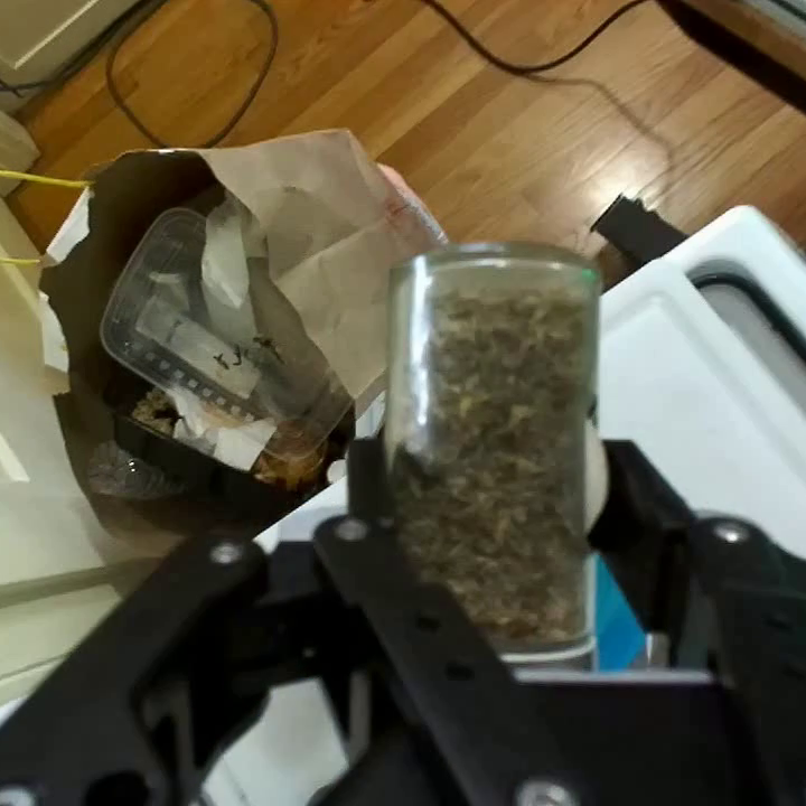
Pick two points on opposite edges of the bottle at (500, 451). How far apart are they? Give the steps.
Real size: about 3.7 cm
Edges: (383, 448), (583, 454)
Size in pixels = sqrt((583 - 383)^2 + (454 - 448)^2) = 200 px
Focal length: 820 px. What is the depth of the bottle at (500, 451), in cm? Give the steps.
Distance from the camera = focal length * real size / size in pixels = 820 * 3.7 / 200 = 15.2 cm
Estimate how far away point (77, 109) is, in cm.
168.6
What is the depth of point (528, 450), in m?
0.151
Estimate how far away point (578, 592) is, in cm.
15.3
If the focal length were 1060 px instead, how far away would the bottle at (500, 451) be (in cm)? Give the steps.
Distance from the camera = focal length * real size / size in pixels = 1060 * 3.7 / 200 = 19.6 cm
